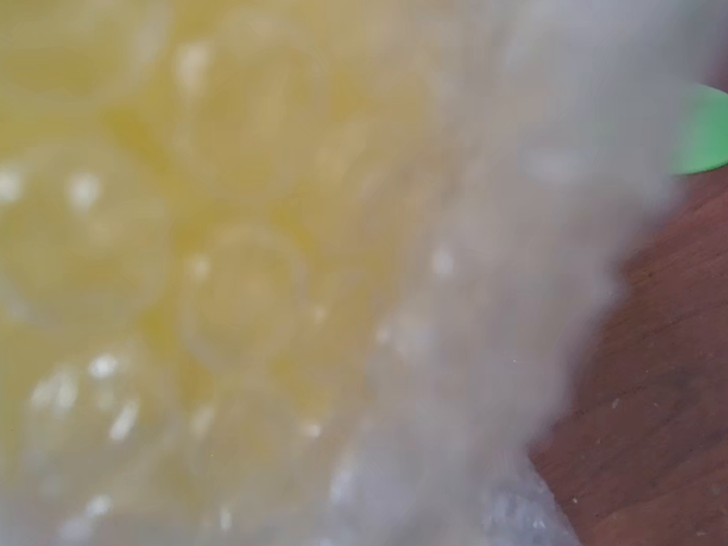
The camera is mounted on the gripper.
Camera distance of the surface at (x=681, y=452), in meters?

0.14 m

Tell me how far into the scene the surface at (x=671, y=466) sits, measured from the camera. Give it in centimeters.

14 cm

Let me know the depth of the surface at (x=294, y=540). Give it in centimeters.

7 cm

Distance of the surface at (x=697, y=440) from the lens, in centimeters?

15 cm

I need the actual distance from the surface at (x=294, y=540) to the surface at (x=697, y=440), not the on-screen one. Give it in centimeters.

12 cm

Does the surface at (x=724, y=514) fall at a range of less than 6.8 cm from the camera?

no

